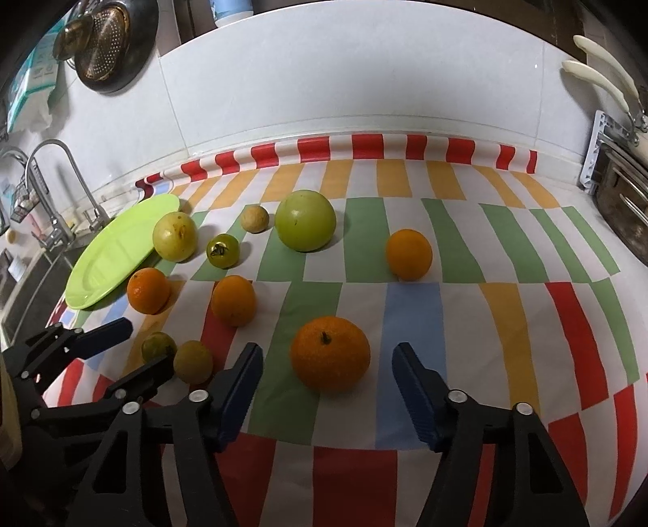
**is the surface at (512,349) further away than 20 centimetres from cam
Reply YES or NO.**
NO

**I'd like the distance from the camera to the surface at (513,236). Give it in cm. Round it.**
19

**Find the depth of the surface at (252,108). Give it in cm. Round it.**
30

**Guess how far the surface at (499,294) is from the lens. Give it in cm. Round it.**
15

